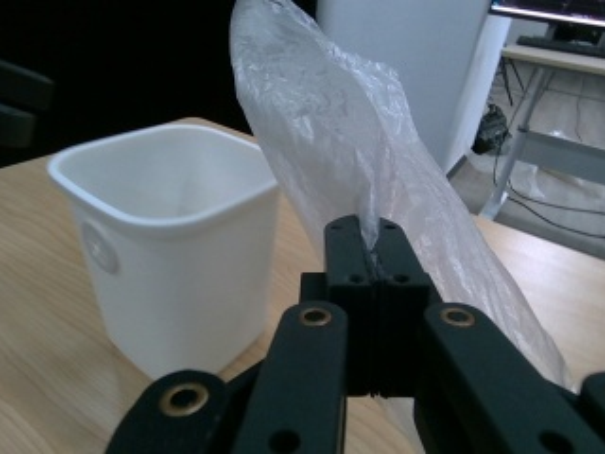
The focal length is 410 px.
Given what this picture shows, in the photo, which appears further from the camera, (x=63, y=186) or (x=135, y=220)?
(x=63, y=186)

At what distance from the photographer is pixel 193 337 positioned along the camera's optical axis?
10.79 inches

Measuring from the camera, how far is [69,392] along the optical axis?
0.299 metres

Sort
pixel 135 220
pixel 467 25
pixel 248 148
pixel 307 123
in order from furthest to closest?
pixel 467 25, pixel 248 148, pixel 135 220, pixel 307 123

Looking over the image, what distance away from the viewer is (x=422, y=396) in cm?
7.3

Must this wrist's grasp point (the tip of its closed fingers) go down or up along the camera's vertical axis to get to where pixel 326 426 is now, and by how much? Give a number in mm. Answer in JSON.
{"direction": "down", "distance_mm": 17}

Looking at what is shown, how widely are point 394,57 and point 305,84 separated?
1.787 m

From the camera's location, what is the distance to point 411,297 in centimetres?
7.5

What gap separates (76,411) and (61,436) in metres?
0.017

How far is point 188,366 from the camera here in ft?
0.952

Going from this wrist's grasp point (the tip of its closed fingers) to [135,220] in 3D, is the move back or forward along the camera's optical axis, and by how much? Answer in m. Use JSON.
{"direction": "forward", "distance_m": 0.098}

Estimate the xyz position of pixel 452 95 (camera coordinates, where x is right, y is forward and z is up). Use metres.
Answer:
(0.647, 1.728, 0.565)

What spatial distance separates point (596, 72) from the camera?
49.02 inches

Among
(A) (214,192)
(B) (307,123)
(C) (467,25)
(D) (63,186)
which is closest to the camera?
(B) (307,123)

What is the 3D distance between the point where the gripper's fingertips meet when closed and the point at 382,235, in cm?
1.5

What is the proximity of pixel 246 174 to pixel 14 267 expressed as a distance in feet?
0.865

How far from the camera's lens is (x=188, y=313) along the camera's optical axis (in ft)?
0.843

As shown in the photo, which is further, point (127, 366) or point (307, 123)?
point (127, 366)

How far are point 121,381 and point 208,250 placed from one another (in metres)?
0.147

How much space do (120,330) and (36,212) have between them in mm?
270

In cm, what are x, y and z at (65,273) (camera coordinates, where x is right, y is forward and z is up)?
(-22.6, 40.4, -4.4)

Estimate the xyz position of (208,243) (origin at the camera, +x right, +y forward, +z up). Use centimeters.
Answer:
(-5.2, 23.4, -0.9)

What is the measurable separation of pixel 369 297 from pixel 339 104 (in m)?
0.086

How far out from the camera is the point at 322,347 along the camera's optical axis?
0.204ft

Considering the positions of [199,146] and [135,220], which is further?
[199,146]

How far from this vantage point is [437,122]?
1.811 m

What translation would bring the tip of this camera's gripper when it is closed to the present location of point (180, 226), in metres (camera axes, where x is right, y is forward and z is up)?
(-0.076, 0.099, 0.007)
